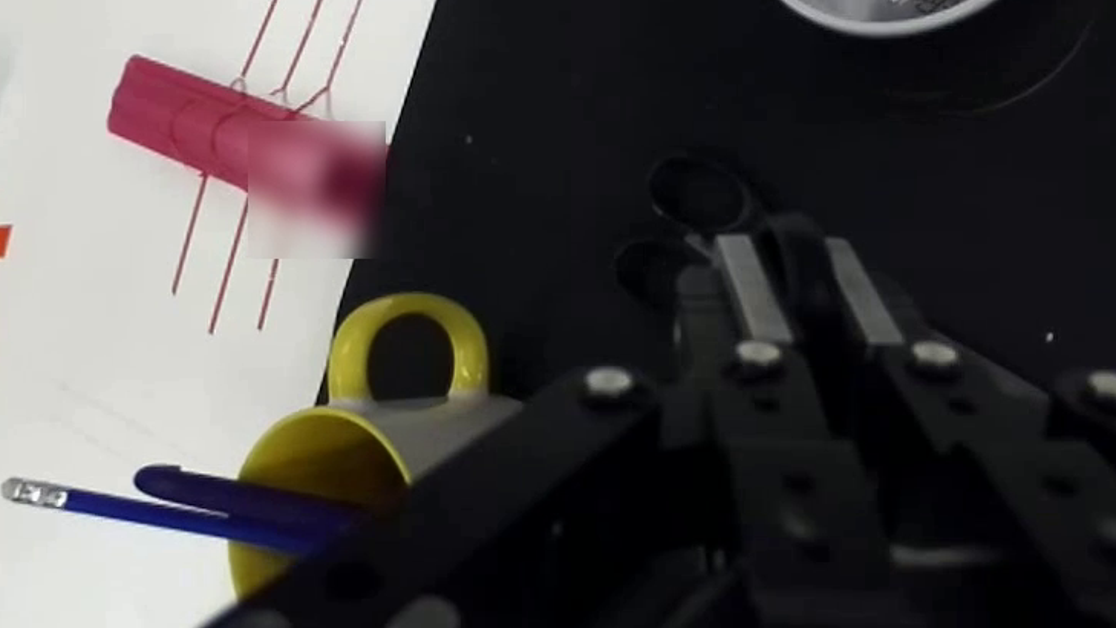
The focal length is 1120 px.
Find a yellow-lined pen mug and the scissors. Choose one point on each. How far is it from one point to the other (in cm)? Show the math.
Yellow-lined pen mug: at (346, 471), depth ≈ 39.0 cm
Scissors: at (708, 202), depth ≈ 40.5 cm
Difference in the image plane ≈ 15.8 cm
Depth difference = 40.5 - 39.0 = 1.5 cm
Total distance = sqrt(difference in the image plane^2 + depth difference^2) = sqrt(15.8^2 + 1.5^2) = 15.9 cm
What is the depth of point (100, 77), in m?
0.601
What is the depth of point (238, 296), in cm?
51.8
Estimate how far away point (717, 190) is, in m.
0.404
